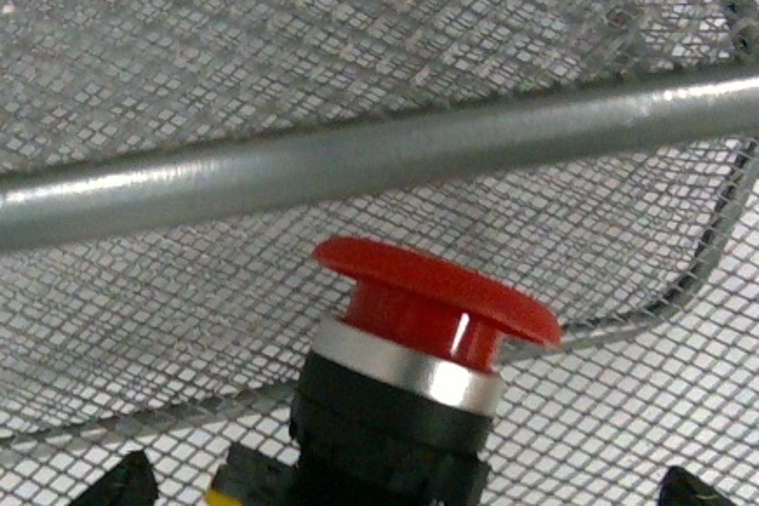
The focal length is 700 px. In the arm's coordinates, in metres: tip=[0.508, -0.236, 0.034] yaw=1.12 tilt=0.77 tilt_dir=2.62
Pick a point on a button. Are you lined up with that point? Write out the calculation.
Button: pixel (376, 463)
Going straight down, the gripper lands at: (392, 460)
Gap right in the image ≈ -0.004 m
Gap up in the image ≈ -0.001 m
Image right, in the arm's axes = (cos(yaw), sin(yaw)) = (cos(1.12), sin(1.12)) = (0.436, 0.900)
Image up, in the arm's axes = (-sin(yaw), cos(yaw)) = (-0.900, 0.436)
Move = gap right × image right + gap up × image up = -0.004 × (0.436, 0.900) + (-0.001) × (-0.900, 0.436) = (-0.001, -0.004) m
Target = tip + move = (0.508, -0.236) + (-0.001, -0.004) = (0.507, -0.240) m
Length of the move = √((-0.001)² + (-0.004)²) = 0.004 m
Lined up (within 0.02 m)? 0.004 < 0.02, so yes
